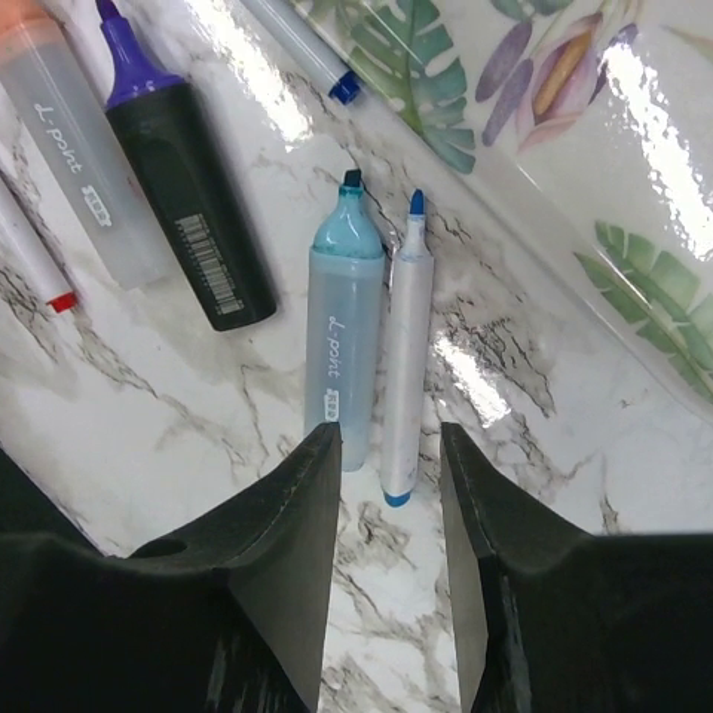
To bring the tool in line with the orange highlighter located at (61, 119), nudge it left.
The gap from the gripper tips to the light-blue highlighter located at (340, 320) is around 5.0 cm.
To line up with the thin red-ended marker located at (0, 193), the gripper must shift left.
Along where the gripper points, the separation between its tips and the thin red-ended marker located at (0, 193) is 8.7 cm.
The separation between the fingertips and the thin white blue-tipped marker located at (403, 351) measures 5.2 cm.
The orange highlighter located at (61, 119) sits 17.1 cm from the camera.
